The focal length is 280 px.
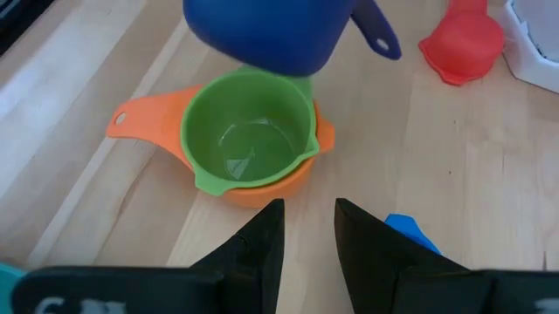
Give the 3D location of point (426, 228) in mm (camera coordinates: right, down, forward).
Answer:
(101, 47, 197)

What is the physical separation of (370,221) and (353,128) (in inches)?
6.18

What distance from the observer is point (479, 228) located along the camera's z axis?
196 millimetres

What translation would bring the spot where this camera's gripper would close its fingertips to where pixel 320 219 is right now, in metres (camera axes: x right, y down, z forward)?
(0.018, 0.023, 0.092)

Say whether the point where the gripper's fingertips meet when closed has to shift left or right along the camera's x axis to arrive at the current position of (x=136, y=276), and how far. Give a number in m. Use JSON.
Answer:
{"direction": "left", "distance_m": 0.028}

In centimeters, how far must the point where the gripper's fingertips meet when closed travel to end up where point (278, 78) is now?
10.3

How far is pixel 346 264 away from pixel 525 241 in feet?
0.59

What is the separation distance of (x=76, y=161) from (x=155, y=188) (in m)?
0.07

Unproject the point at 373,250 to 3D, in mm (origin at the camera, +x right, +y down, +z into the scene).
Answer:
(23, 22, 70)

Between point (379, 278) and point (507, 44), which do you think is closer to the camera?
point (379, 278)

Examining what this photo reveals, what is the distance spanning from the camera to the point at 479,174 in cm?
21.2

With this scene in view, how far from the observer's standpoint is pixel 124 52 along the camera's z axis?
10.72 inches

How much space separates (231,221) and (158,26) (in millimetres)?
219

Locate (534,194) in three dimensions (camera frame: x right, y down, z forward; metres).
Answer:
(0.185, 0.025, 0.205)

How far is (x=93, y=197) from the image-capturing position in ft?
0.69

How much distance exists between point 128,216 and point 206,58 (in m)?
0.16

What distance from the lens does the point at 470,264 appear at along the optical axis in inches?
7.32

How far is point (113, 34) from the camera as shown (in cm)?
28.3

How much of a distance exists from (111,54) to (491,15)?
1.237 feet

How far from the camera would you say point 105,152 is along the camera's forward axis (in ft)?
0.74

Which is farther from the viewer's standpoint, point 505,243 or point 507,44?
point 507,44

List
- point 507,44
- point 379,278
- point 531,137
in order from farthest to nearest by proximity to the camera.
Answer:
point 507,44, point 531,137, point 379,278

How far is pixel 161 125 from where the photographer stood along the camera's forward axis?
0.18 metres

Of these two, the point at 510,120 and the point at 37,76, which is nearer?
the point at 510,120

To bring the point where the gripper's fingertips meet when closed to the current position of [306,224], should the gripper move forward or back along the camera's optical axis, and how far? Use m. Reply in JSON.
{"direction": "forward", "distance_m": 0.090}

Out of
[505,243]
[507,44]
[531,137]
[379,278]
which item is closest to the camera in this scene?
[379,278]

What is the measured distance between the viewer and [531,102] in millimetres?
238
